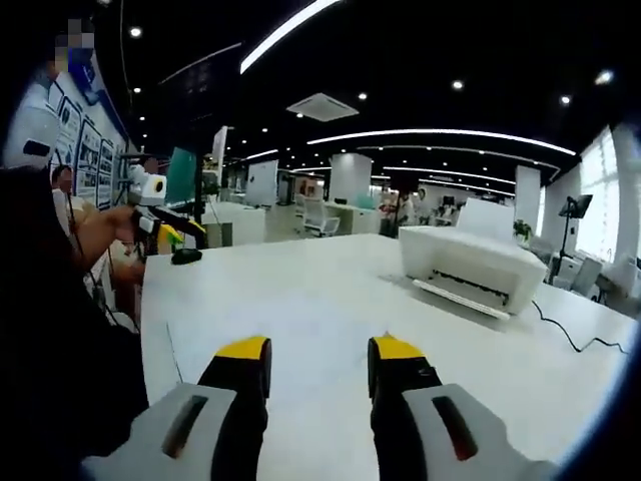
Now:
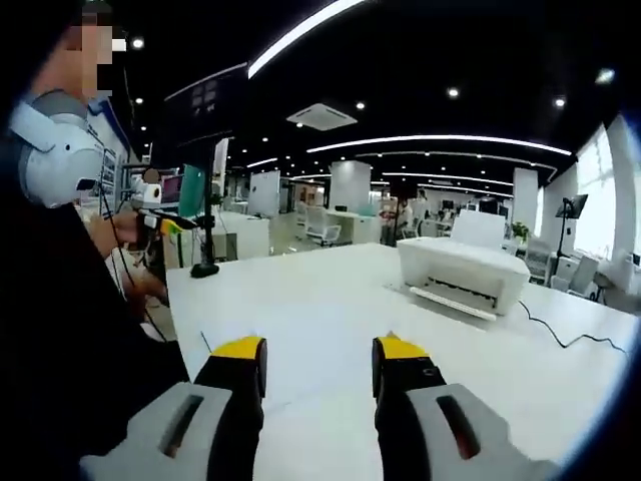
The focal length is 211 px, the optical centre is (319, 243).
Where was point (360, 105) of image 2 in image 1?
[362, 96]
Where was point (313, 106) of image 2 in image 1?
[314, 96]
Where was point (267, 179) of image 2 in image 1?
[266, 169]
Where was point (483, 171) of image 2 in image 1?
[485, 168]
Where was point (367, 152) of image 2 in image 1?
[368, 145]
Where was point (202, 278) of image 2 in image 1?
[184, 264]
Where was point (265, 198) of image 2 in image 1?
[263, 189]
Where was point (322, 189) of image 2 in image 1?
[321, 182]
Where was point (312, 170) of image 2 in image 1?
[313, 163]
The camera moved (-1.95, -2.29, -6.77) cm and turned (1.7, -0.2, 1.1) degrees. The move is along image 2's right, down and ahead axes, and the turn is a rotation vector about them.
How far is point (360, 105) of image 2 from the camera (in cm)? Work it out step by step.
Match in image 1: (362, 96)
Lens distortion: too large to triangulate
Depth ≈ 286.7 cm
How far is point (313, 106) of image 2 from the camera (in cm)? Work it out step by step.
Match in image 1: (314, 96)
Lens distortion: too large to triangulate
Depth ≈ 270.4 cm
